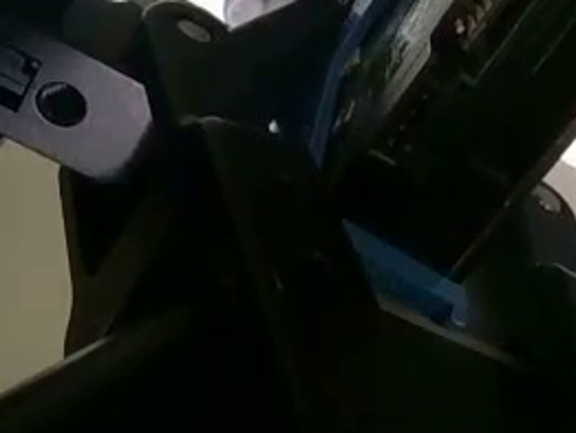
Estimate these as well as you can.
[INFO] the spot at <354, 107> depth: 12.4 cm
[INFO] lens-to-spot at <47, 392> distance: 7.2 cm
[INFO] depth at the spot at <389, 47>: 12.4 cm
